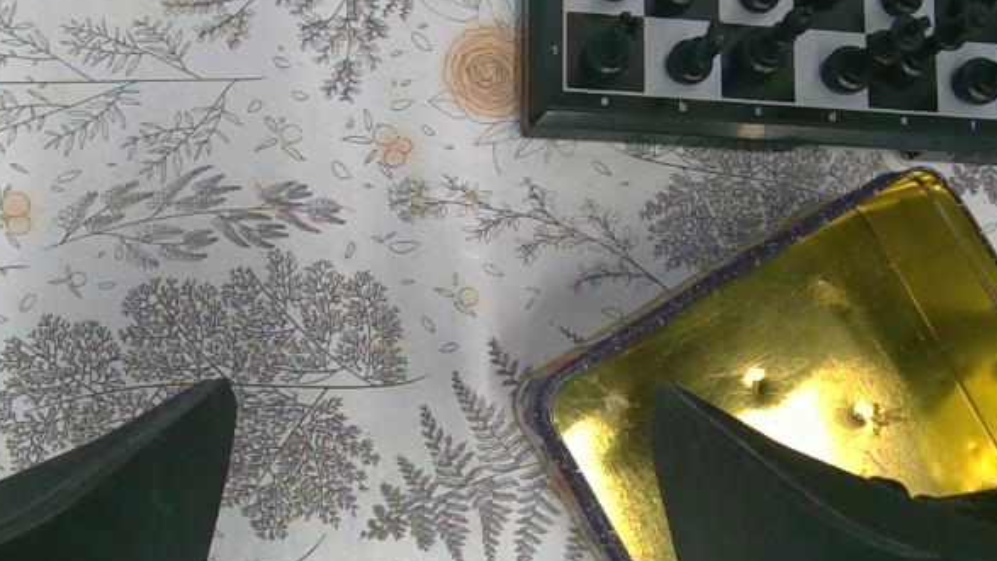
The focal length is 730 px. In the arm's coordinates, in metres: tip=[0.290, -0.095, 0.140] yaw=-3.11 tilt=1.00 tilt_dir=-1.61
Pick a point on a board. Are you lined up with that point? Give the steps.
Board: at (853, 130)
Spot straight below the gripper: (410, 397)
Gap right in the image ≈ 0.177 m
Gap up in the image ≈ 0.107 m
Image right, in the arm's axes = (cos(yaw), sin(yaw)) = (cos(-3.11), sin(-3.11)) = (-1.000, -0.032)
Image up, in the arm's axes = (-sin(yaw), cos(yaw)) = (0.032, -1.000)
Move = gap right × image right + gap up × image up = 0.177 × (-1.000, -0.032) + 0.107 × (0.032, -1.000) = (-0.174, -0.113) m
Goal = tip + move = (0.290, -0.095) + (-0.174, -0.113) = (0.116, -0.208) m
Distance to move = √((-0.174)² + (-0.113)²) = 0.207 m
Lined up (within 0.02 m)? 0.207 ≥ 0.02, so no
